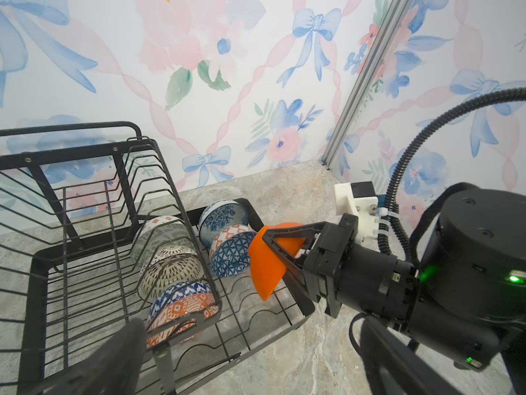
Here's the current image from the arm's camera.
How much reach is still needed along the approach axis to get level with the orange bowl located at (263, 273)?
=> approx. 15.3 centimeters
Need the left-right offset of the orange bowl located at (263, 273) wrt the fingertips.
=> right: 1.6 centimeters
